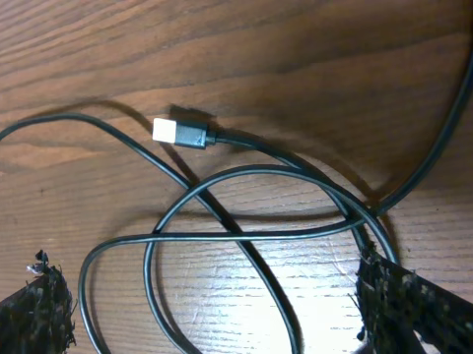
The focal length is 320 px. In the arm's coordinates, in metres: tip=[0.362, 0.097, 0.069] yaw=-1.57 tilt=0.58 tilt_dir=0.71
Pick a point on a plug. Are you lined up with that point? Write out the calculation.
Plug: pixel (188, 134)
Spot straight below the gripper: (261, 244)
Offset right in the image ~ -0.037 m
Offset up in the image ~ 0.056 m
Image right, in the arm's axes = (cos(yaw), sin(yaw)) = (cos(-1.57), sin(-1.57)) = (0.001, -1.000)
Image up, in the arm's axes = (-sin(yaw), cos(yaw)) = (1.000, 0.001)
Move = offset right * image right + offset up * image up = -0.037 * (0.001, -1.000) + 0.056 * (1.000, 0.001) = (0.056, 0.037) m
New position = tip + move = (0.362, 0.097) + (0.056, 0.037) = (0.418, 0.134) m
Length of the move = sqrt(0.056**2 + 0.037**2) = 0.067 m
Lined up (within 0.02 m)? 0.067 >= 0.02, so no
